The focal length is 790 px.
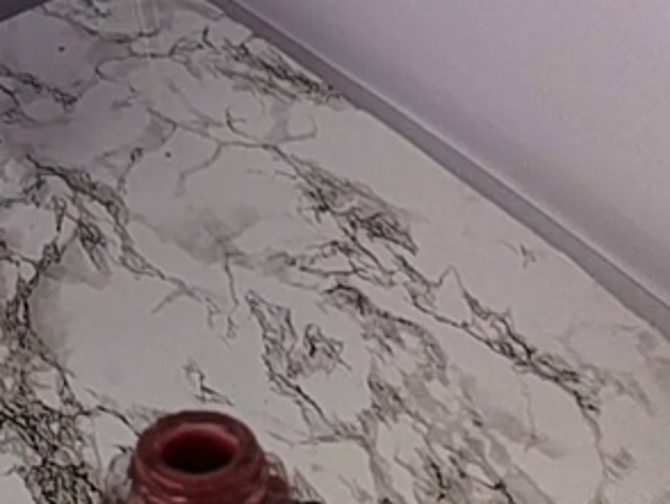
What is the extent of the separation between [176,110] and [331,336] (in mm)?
226

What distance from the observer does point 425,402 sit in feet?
1.305

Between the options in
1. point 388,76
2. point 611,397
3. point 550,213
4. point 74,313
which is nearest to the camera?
point 611,397

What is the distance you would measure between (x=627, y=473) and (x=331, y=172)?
0.865 ft

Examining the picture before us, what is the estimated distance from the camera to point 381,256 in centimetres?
46.3

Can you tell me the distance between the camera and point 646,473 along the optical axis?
0.366 m

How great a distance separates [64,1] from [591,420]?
56.6 centimetres

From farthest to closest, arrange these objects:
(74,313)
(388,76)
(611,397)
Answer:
1. (388,76)
2. (74,313)
3. (611,397)

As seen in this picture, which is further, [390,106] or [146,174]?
[390,106]

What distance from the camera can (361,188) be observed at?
50.1cm

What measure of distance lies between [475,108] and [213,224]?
18.8 cm

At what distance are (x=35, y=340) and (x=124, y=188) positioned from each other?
0.420 feet

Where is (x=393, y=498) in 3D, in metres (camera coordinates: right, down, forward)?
(0.030, 0.116, 0.362)

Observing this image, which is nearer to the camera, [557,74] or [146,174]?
[557,74]

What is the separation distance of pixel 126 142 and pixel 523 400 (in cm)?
31.8

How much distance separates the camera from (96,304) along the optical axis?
0.437 metres

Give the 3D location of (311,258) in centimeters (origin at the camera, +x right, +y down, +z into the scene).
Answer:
(-1.4, 0.4, 46.1)

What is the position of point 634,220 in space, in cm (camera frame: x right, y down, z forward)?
(17.8, -1.5, 44.7)

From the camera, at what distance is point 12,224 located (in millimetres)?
479

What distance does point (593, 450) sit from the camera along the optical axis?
1.236ft

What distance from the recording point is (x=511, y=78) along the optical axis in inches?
18.60

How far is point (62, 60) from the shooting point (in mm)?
601

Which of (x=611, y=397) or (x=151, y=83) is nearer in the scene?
(x=611, y=397)
